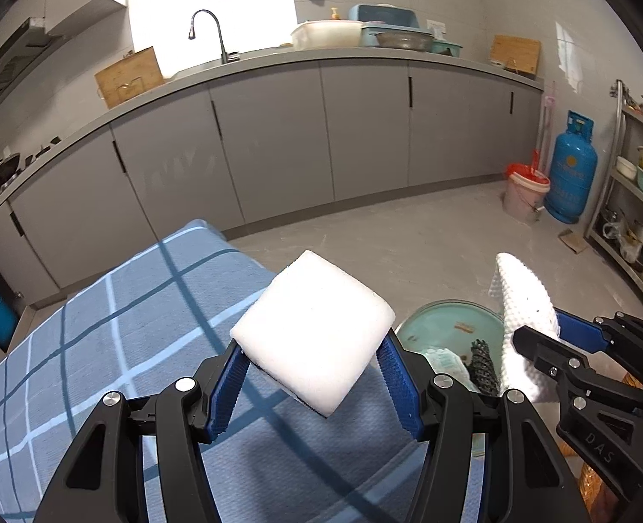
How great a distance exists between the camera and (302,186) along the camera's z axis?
111.9cm

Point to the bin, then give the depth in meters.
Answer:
(441, 326), 0.370 meters

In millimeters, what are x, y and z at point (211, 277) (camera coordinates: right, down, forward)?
(-129, 18, 292)

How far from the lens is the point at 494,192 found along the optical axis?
4.399ft

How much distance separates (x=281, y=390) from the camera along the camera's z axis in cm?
18.7

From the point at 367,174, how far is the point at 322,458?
3.861 ft

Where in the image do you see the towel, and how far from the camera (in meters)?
(524, 301), 0.123 meters

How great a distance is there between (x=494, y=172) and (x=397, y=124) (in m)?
0.839

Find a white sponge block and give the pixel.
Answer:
[312, 326]

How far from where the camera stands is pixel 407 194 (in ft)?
4.271

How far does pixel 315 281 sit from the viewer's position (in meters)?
0.112

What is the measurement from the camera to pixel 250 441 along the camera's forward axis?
0.156m

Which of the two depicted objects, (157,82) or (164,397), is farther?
(157,82)

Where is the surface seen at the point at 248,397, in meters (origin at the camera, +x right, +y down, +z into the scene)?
(-0.056, 0.107, 0.183)

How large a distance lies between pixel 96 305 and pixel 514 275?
46.0cm

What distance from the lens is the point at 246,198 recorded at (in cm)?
107.5

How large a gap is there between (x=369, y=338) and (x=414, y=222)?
1165 millimetres

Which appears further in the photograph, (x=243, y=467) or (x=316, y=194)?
(x=316, y=194)

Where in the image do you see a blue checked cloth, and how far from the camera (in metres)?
(99, 326), 0.240 metres

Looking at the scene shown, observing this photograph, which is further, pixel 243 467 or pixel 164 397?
pixel 243 467

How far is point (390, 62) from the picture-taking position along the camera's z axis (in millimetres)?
843
